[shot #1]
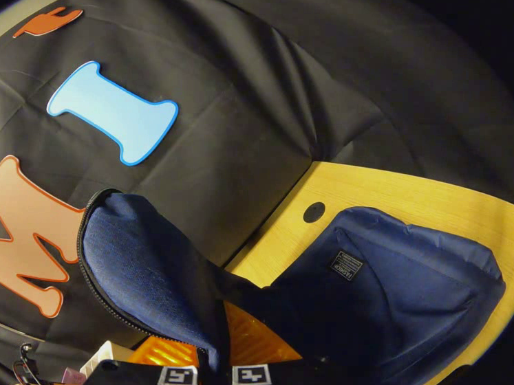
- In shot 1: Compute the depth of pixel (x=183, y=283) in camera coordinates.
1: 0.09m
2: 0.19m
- 1
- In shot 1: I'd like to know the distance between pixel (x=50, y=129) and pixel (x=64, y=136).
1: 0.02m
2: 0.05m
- 2
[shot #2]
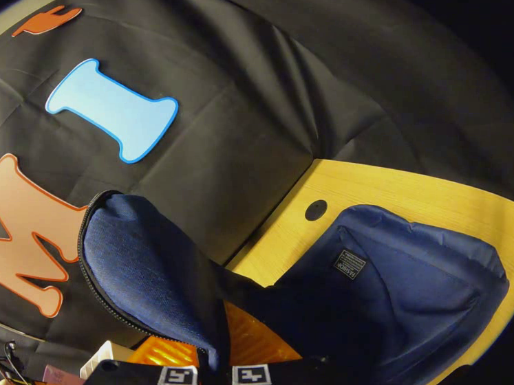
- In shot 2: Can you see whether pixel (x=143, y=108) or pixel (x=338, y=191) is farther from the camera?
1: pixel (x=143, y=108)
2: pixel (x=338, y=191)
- 2
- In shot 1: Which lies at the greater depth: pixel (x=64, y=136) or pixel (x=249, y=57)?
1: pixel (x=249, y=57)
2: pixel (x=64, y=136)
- 1
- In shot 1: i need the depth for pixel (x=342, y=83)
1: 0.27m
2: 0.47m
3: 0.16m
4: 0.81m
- 2
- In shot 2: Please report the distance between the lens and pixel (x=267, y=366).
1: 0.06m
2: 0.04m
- 1
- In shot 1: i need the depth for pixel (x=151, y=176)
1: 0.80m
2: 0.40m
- 2
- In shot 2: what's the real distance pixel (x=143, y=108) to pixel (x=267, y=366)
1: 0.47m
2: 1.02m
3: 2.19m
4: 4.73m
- 1
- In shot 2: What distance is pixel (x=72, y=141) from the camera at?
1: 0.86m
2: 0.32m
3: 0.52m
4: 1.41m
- 2
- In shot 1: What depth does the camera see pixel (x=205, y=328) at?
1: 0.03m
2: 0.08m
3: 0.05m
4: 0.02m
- 2
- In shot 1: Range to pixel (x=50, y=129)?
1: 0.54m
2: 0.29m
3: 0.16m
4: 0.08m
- 2
